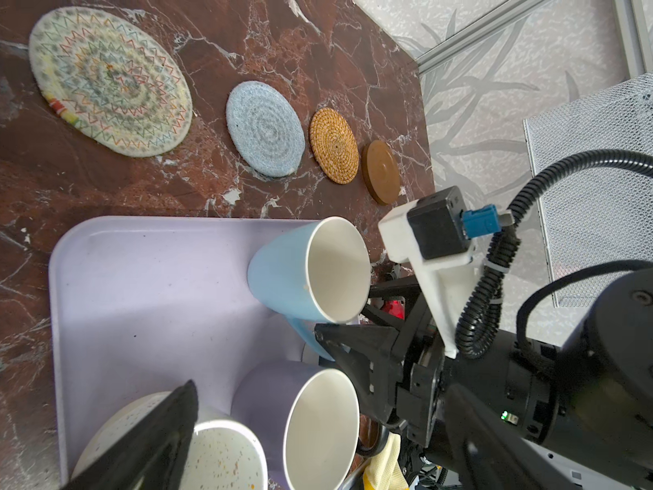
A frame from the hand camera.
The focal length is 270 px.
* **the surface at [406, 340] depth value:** 18 centimeters
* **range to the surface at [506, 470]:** 7 centimeters
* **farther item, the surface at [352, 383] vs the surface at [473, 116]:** the surface at [473, 116]
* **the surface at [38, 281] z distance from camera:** 17 centimeters
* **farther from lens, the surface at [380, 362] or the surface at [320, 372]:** the surface at [320, 372]
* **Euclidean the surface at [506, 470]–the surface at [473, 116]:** 80 centimeters
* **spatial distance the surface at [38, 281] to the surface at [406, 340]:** 24 centimeters
